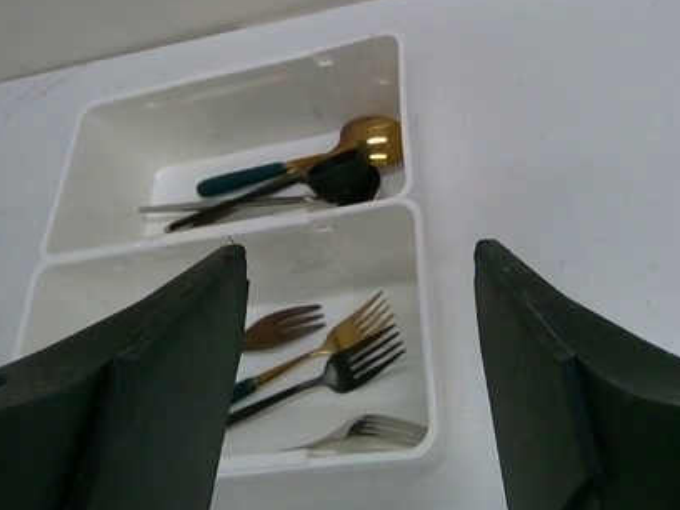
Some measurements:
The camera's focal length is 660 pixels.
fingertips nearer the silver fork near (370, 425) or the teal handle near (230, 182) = The silver fork.
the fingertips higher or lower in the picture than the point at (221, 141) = Lower.
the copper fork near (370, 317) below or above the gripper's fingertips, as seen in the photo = Below.
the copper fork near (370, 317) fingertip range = 30.3 cm.
